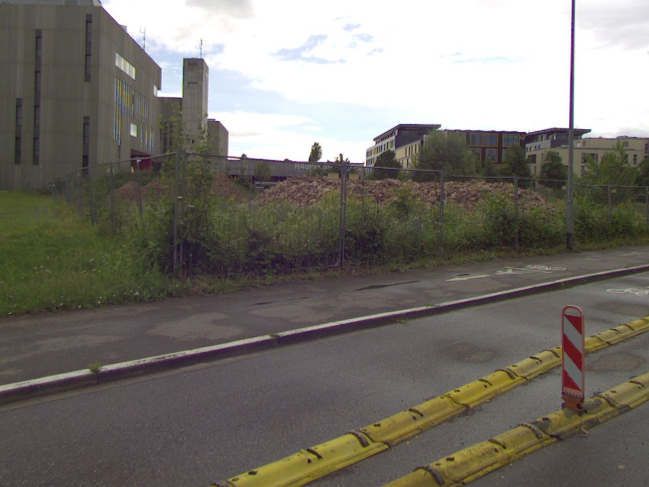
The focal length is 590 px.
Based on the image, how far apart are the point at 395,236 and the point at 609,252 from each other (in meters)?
8.01

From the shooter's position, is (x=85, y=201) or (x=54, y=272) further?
(x=85, y=201)

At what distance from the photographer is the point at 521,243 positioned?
16.4m

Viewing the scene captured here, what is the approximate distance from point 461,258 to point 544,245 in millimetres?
4719

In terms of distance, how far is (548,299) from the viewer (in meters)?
9.89

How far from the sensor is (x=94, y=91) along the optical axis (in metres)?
71.2

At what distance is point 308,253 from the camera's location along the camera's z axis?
10.5 meters

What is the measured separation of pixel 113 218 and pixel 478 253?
29.4 ft

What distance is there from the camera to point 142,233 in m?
10.1

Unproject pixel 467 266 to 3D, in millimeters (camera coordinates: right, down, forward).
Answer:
(2940, 446, 12700)

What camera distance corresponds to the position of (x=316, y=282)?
379 inches

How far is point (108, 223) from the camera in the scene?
587 inches

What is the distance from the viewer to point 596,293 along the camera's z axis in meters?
10.6

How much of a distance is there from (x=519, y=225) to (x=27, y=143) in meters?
70.6

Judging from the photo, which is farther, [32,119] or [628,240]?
[32,119]

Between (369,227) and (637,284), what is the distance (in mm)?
5193

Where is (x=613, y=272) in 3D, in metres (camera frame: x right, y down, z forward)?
(6.04, 0.55, 13.10)

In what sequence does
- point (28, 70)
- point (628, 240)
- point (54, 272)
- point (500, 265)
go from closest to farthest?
point (54, 272) < point (500, 265) < point (628, 240) < point (28, 70)

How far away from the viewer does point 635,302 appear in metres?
9.68

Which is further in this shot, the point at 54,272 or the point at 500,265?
the point at 500,265

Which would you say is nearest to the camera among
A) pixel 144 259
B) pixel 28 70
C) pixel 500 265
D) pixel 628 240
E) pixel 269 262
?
pixel 144 259

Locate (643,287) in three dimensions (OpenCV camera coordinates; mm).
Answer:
(5962, 758, 11774)

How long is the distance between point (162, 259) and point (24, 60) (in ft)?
244
